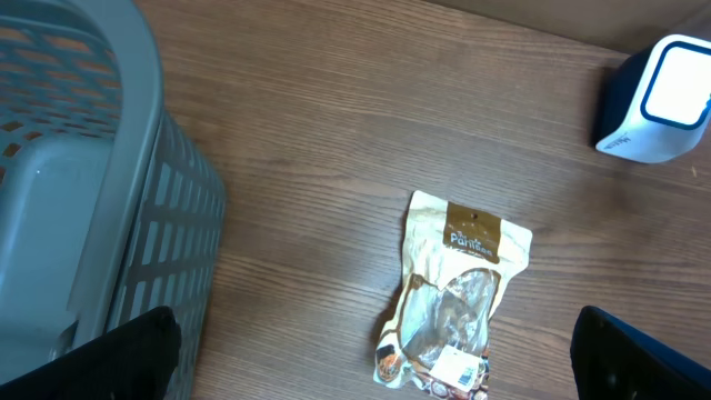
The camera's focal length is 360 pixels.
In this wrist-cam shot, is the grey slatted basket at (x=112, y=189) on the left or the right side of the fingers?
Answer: The answer is left.
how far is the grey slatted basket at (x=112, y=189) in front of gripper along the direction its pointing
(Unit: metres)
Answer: Around 0.068 metres to go.
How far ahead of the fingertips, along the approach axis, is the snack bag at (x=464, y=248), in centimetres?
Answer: 27.4 centimetres from the fingertips.
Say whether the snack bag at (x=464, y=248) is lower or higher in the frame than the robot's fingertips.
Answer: In the frame, the snack bag at (x=464, y=248) appears higher than the robot's fingertips.
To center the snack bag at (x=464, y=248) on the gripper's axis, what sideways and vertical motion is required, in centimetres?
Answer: Aligning the claw with the snack bag at (x=464, y=248) in gripper coordinates takes 12.2 centimetres right and 15.6 centimetres down.
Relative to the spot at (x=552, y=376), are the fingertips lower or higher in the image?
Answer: The fingertips are higher in the image.
